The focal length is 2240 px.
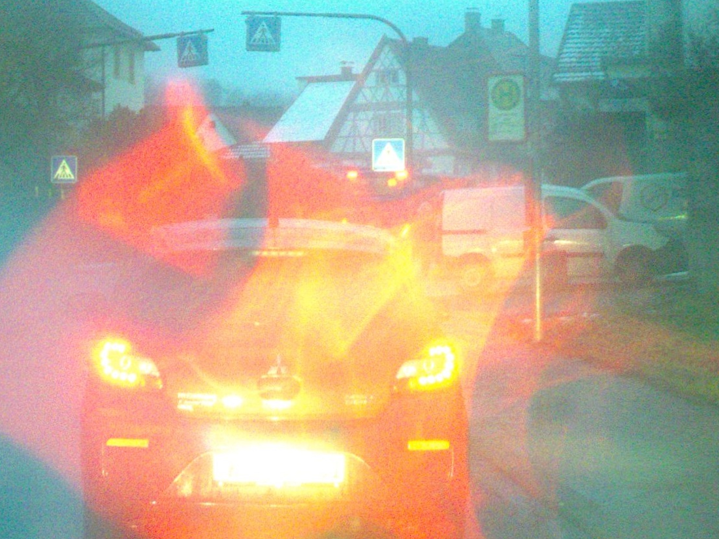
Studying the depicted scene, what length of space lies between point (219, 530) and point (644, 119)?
1804 inches

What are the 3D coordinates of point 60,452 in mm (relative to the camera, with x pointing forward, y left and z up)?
(8532, 1143, -697)

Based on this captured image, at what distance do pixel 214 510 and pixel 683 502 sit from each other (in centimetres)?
360

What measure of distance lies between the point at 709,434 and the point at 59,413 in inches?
273

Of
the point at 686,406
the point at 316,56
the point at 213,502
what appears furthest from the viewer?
the point at 316,56

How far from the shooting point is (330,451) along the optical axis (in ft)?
28.2

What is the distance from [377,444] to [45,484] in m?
1.28

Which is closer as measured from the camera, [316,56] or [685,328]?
[685,328]

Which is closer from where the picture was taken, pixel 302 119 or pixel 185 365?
pixel 185 365

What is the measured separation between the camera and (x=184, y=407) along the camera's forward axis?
866cm

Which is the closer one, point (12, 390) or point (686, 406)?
point (12, 390)

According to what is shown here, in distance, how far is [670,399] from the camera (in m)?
16.9

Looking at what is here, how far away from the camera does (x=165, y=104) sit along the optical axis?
71.7 m

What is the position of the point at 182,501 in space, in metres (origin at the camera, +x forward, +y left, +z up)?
(8.59, 0.68, -0.89)

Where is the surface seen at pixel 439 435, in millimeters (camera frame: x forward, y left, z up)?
(8679, -309, -637)

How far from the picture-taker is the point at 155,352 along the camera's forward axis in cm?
870

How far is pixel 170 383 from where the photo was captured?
8669mm

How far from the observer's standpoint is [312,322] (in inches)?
340

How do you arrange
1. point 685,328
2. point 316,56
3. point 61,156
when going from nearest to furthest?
point 685,328
point 316,56
point 61,156

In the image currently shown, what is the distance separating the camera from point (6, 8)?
3768 centimetres

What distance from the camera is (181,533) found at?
28.0 ft

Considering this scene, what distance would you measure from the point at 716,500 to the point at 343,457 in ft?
11.2

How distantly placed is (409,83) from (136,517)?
44.9 m
